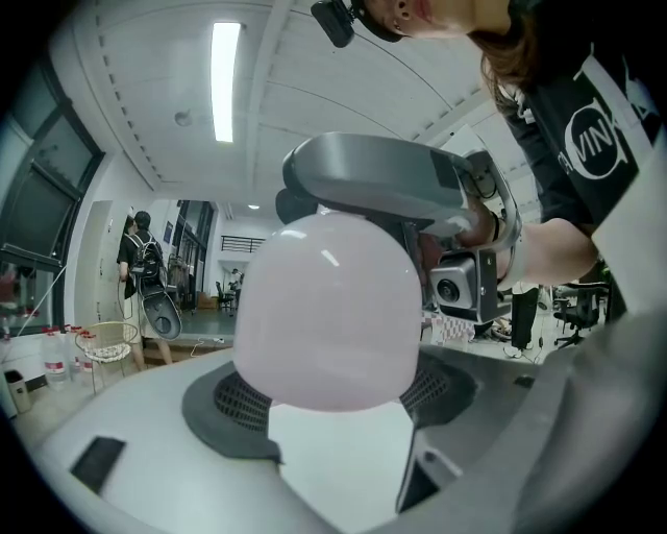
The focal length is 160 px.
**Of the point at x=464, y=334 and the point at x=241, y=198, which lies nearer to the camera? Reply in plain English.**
The point at x=464, y=334 is in front.

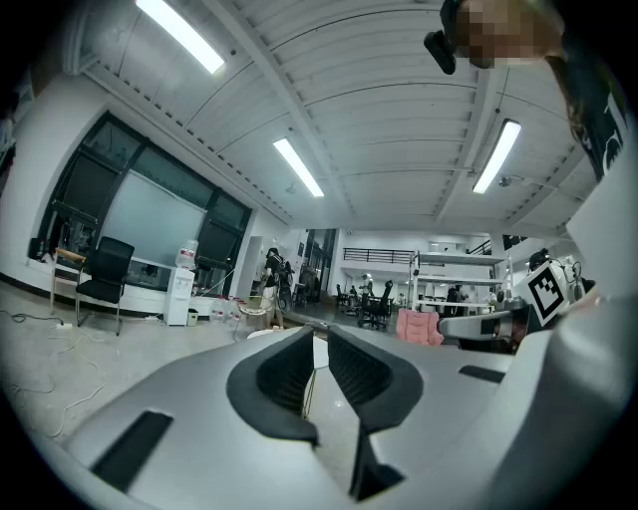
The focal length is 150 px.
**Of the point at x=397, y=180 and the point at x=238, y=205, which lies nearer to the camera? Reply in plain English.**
The point at x=397, y=180 is in front.

